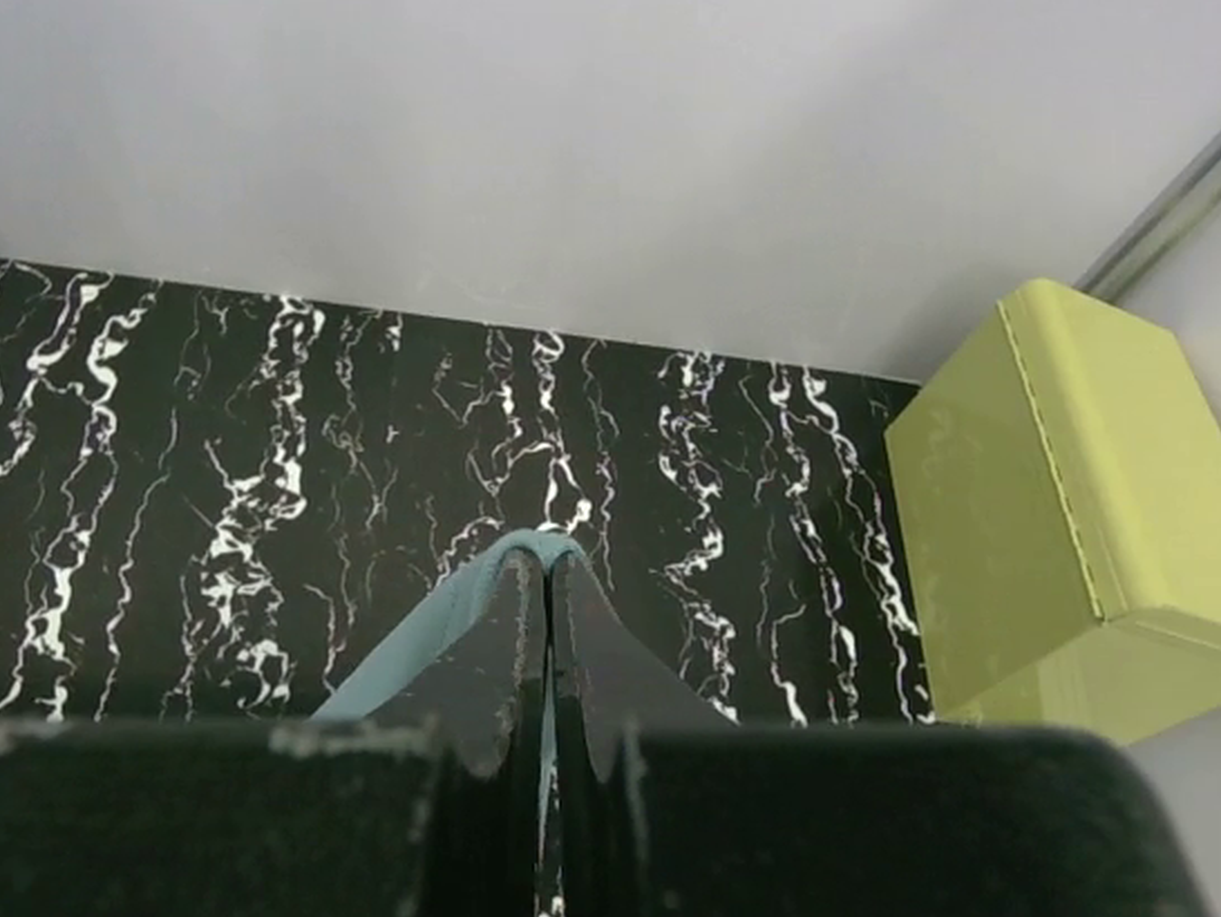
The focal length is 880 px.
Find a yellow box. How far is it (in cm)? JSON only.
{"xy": [1083, 528], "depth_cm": 53.7}
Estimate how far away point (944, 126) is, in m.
0.620
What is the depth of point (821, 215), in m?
0.684
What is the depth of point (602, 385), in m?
0.758
